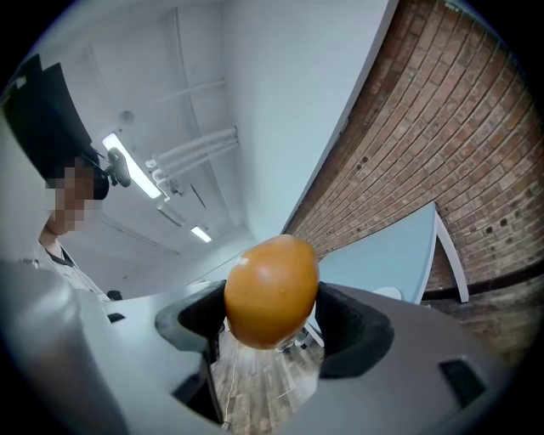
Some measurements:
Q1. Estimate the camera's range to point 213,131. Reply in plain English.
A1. I'd say 1.70 meters.

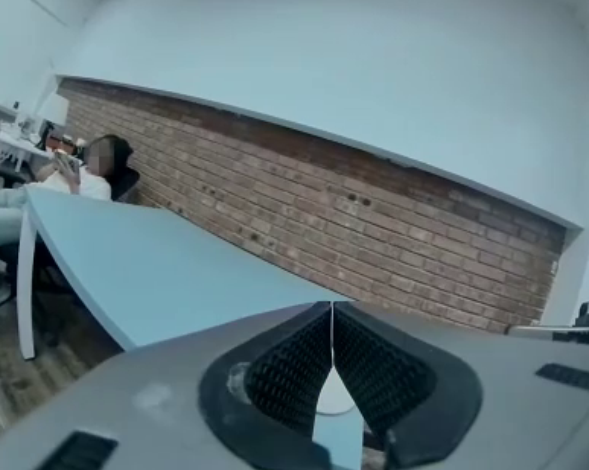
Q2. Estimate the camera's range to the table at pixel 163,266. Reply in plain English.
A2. I'd say 0.67 meters.

